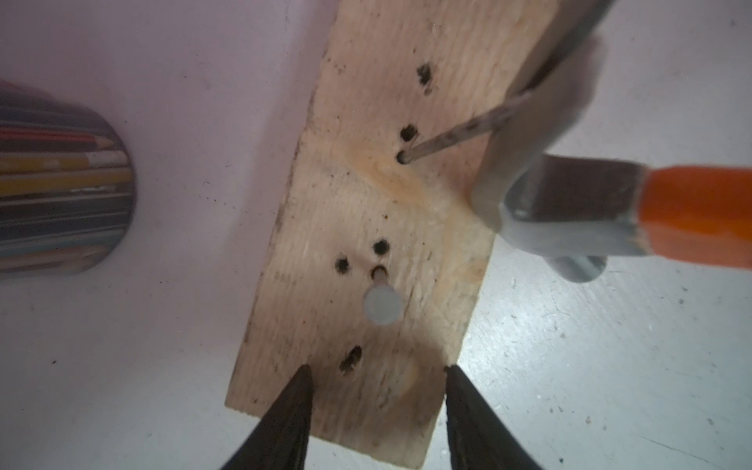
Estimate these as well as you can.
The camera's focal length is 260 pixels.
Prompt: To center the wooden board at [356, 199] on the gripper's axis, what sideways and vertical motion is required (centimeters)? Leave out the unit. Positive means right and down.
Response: -0.8, -5.4

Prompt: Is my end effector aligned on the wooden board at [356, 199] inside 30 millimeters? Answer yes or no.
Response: No.

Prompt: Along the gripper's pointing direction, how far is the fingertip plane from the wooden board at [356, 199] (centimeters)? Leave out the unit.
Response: 2.9

